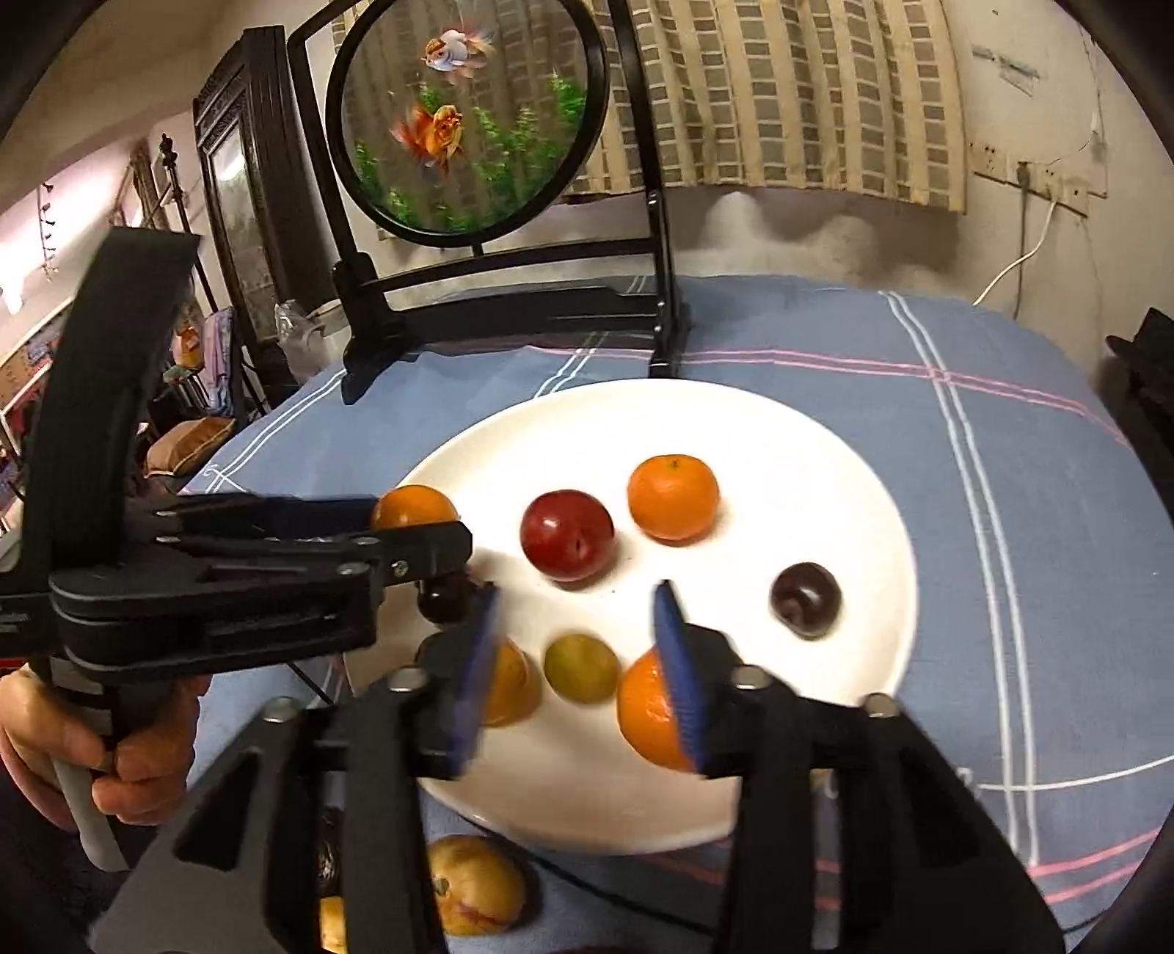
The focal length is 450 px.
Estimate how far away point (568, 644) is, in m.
0.16
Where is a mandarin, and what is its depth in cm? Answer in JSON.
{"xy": [673, 497], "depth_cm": 19.7}
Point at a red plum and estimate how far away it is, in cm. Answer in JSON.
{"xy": [567, 534], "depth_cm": 18.6}
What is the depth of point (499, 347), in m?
0.44
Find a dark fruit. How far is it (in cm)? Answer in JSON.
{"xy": [806, 599], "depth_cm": 15.2}
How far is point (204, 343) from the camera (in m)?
1.41
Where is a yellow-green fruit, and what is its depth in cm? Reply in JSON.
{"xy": [582, 668], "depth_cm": 15.4}
